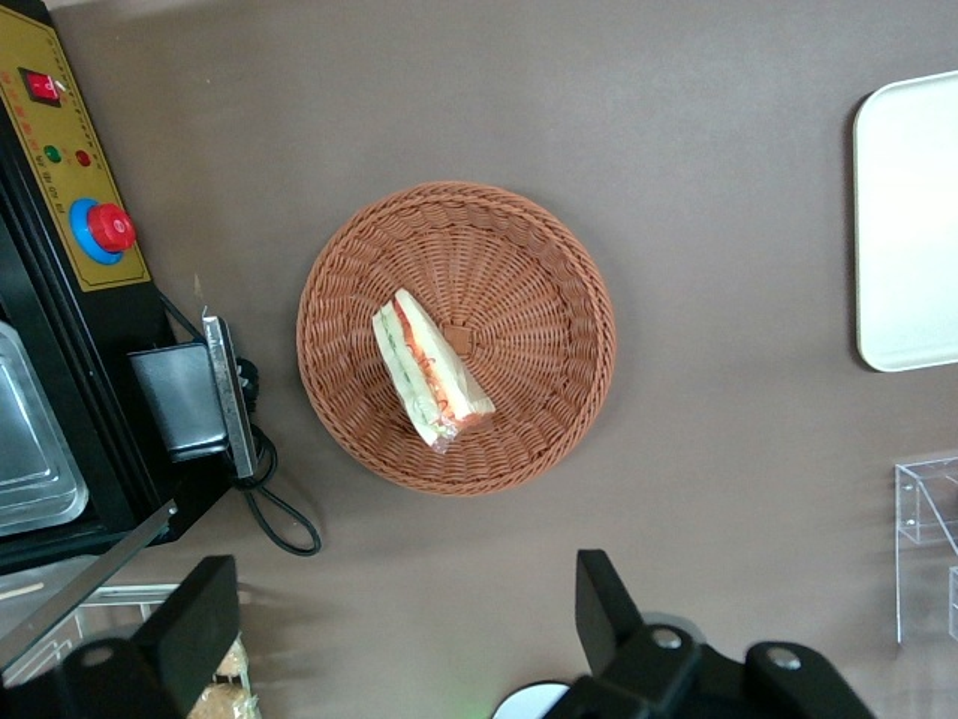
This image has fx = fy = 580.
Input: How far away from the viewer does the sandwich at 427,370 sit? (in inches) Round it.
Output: 20 inches.
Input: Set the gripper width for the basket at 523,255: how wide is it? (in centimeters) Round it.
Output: 29 centimeters.
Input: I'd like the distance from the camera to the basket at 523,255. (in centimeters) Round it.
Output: 55 centimeters.
